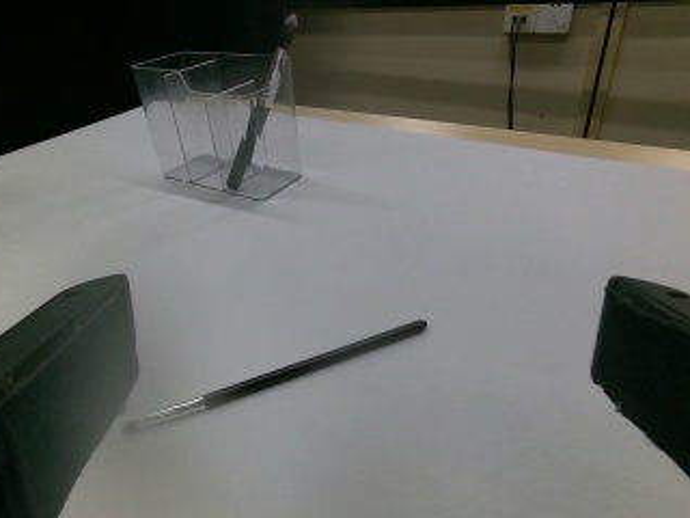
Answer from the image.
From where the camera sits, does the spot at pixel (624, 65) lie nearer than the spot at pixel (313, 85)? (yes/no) Yes.
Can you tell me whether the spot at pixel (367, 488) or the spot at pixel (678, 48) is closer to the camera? spot at pixel (367, 488)
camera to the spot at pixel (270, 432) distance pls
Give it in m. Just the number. 0.19
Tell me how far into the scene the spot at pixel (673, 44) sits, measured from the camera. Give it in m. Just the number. 1.21
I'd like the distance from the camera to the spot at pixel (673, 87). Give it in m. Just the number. 1.25
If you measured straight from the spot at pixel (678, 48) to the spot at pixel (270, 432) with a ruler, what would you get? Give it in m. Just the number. 1.46
